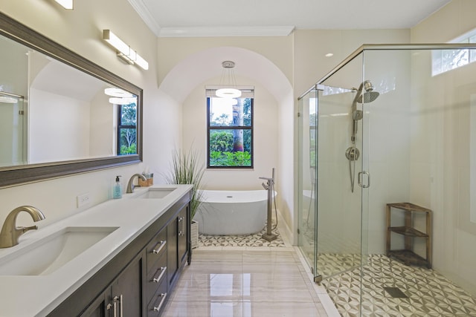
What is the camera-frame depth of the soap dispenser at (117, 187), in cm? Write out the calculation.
Edges: (118, 175), (117, 198)
True size parallel to the image plane ≈ 19.7 cm
Size in the image = √((118 − 117)² + (198 − 175)²) = 23 px
Focal length ≈ 230 px
Depth = focal length × true size ÷ size in the image = 230 × 19.7 ÷ 23 = 197.0 cm
